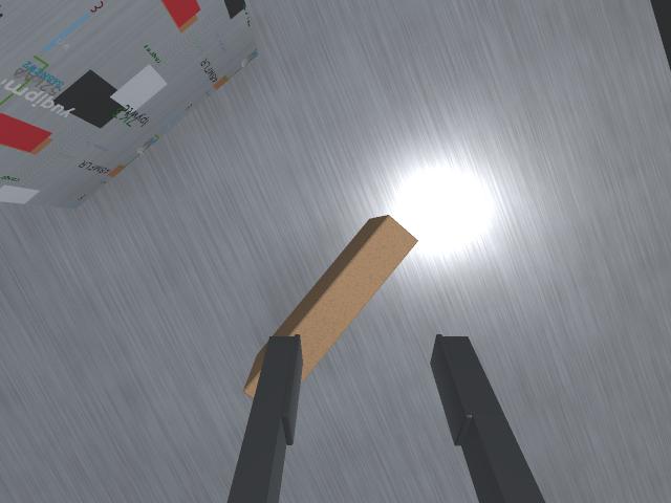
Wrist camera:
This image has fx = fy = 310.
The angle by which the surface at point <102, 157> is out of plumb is 0°.
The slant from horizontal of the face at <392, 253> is 0°.
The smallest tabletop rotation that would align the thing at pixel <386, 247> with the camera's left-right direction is 50°.
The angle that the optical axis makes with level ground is 83°.
